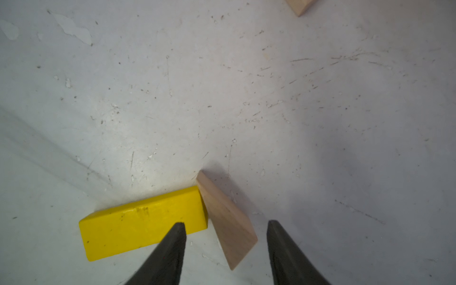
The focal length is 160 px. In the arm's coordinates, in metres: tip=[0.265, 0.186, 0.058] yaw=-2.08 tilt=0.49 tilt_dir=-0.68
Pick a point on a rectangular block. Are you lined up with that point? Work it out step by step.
Rectangular block: pixel (117, 230)
Going straight down, the gripper lands at: (223, 215)
Gap right in the picture: about -0.079 m
Gap up in the picture: about -0.012 m
Picture right, in the arm's axes = (cos(yaw), sin(yaw)) = (cos(-2.08), sin(-2.08)) = (-0.487, -0.873)
Picture up, in the arm's axes = (-sin(yaw), cos(yaw)) = (0.873, -0.487)
Move = gap right * picture right + gap up * picture up = -0.079 * (-0.487, -0.873) + (-0.012) * (0.873, -0.487) = (0.028, 0.075) m
Target = tip + move = (0.265, 0.186) + (0.028, 0.075) = (0.293, 0.261) m
Distance to move = sqrt(0.028^2 + 0.075^2) = 0.080 m
Lined up (within 0.02 m)? 0.080 >= 0.02, so no
